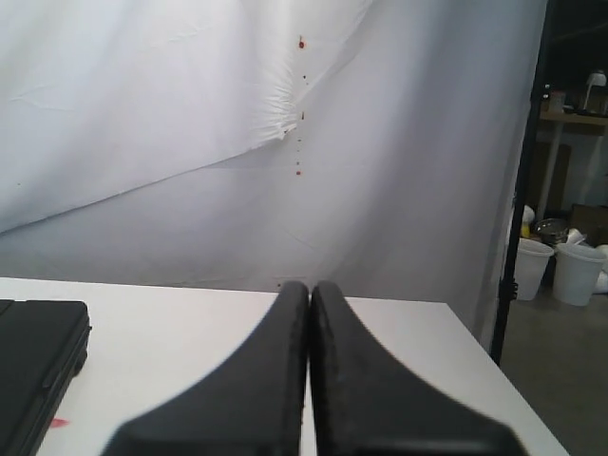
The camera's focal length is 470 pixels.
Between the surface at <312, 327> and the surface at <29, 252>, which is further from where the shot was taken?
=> the surface at <29, 252>
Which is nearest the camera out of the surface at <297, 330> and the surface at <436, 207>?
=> the surface at <297, 330>
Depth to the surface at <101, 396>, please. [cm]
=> roughly 46.0cm
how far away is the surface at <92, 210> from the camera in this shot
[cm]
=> roughly 94.9cm
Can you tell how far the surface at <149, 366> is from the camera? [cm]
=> roughly 51.6cm
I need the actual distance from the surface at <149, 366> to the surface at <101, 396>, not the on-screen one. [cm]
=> roughly 6.4cm
